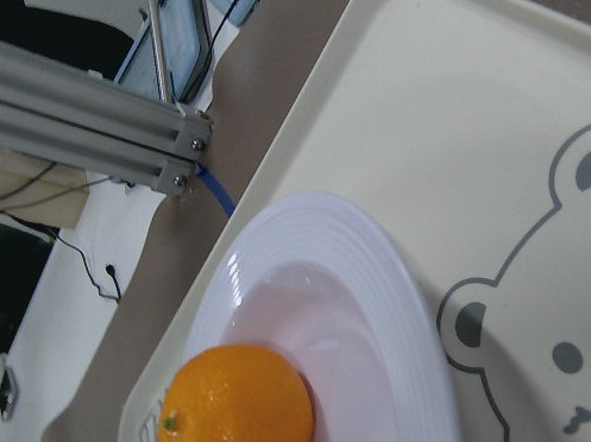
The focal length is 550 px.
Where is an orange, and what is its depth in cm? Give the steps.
Location: (237, 422)
Edges: (158, 428), (313, 428)
Size in pixels = 313 − 158 = 155 px
True size ≈ 5.8 cm
Distance = focal length × true size / size in pixels = 550 × 5.8 / 155 = 20.6 cm
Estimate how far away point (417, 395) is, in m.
0.142
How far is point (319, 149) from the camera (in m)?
0.287
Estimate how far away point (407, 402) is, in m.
0.144
